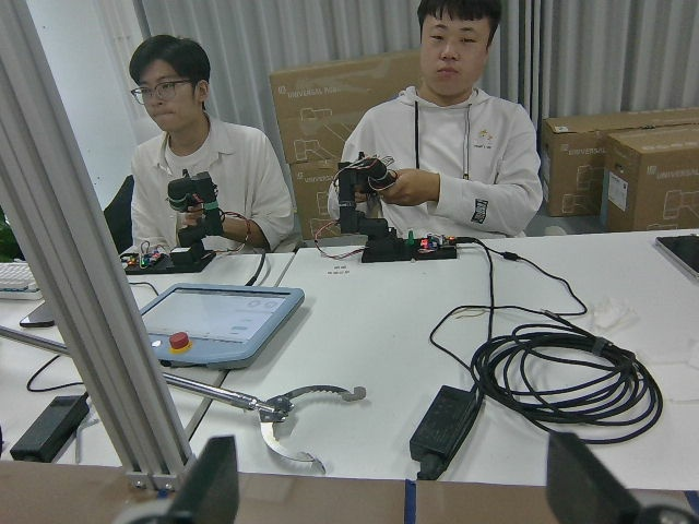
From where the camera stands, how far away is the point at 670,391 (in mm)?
633

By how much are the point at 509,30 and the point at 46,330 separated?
278.2cm

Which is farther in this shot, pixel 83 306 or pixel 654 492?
pixel 654 492

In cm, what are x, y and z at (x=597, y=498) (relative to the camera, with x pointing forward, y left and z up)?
(11.4, -5.5, -5.3)

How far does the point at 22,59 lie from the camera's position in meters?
0.325

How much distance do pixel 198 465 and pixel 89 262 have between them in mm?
310

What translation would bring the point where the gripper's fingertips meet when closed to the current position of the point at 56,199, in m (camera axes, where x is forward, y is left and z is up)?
(0.208, 0.226, 0.103)

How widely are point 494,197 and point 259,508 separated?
95.8cm

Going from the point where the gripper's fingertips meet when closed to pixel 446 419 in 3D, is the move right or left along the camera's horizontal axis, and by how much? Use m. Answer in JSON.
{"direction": "right", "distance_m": 0.100}

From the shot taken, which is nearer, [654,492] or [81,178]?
[81,178]

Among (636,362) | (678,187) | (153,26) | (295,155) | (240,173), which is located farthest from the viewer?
(153,26)

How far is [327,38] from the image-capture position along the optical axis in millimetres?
2987

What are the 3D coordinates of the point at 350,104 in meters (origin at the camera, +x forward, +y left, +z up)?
(2.712, 0.009, 0.843)

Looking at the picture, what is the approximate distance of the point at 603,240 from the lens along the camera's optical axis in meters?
1.007

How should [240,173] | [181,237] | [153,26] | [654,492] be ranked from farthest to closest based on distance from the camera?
[153,26] → [240,173] → [181,237] → [654,492]

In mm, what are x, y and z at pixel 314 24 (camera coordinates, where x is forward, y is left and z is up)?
(2965, 220, 1388)

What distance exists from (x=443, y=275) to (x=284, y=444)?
47.0cm

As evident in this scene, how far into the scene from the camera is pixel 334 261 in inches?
42.77

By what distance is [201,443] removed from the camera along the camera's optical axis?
2.165 feet

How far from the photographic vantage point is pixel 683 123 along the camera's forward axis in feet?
8.445

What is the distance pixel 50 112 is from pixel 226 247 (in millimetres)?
936

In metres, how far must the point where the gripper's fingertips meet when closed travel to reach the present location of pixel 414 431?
0.500

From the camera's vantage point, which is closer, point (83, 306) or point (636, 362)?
point (83, 306)

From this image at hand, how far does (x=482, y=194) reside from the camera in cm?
122.6

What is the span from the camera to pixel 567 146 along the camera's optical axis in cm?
267.5

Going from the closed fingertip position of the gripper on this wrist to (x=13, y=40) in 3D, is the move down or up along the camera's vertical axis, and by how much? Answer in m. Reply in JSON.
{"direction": "up", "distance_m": 0.198}

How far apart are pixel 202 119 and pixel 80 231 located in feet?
3.360
